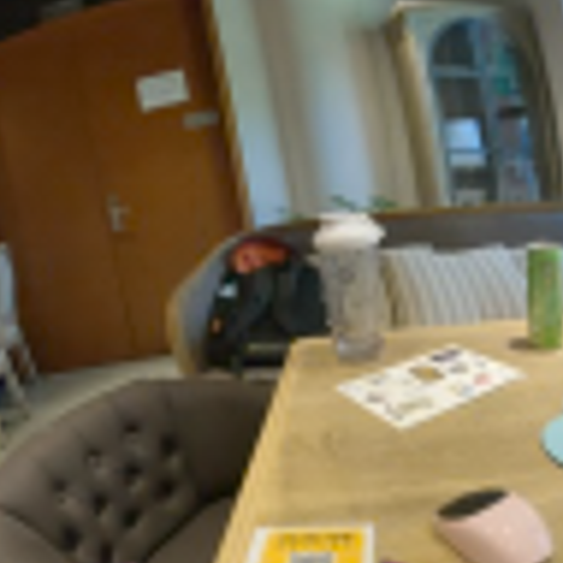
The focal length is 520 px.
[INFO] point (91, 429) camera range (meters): 0.786
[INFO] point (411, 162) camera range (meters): 3.054
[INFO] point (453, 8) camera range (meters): 2.591
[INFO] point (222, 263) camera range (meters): 1.776
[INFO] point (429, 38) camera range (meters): 2.628
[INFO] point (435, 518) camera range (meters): 0.383
